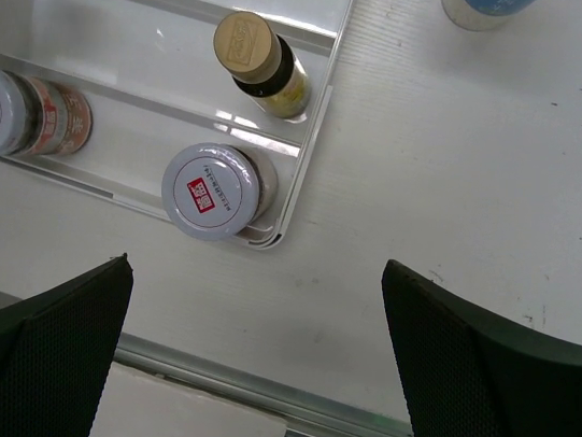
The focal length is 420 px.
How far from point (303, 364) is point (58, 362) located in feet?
1.03

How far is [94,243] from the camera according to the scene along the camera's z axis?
15.20 inches

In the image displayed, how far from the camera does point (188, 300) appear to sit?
0.39 m

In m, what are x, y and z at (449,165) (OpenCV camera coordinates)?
(0.127, -0.043, 0.345)

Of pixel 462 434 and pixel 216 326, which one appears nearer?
pixel 462 434

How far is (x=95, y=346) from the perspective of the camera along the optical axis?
0.385ft

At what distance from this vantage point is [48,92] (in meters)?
0.31

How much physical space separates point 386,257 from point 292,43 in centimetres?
19.2

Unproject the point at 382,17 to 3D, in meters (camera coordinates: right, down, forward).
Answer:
(0.071, -0.156, 0.331)

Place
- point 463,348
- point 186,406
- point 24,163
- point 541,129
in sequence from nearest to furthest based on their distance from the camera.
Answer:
1. point 463,348
2. point 541,129
3. point 24,163
4. point 186,406

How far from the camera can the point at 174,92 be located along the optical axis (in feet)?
1.15

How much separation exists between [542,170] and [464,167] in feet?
0.20

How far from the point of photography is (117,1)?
0.34m

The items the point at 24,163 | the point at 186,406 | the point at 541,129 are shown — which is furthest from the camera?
the point at 186,406

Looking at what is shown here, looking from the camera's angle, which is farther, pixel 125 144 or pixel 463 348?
pixel 125 144

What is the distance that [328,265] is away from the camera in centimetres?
36.9

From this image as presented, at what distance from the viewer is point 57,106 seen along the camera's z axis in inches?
12.19

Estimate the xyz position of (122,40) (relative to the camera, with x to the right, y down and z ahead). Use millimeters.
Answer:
(-142, -149, 346)

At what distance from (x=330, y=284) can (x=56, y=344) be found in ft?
0.96

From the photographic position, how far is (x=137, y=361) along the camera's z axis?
0.41 meters

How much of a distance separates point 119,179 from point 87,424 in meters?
0.28

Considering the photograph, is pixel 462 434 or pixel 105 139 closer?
pixel 462 434

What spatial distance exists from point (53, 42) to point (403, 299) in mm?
371
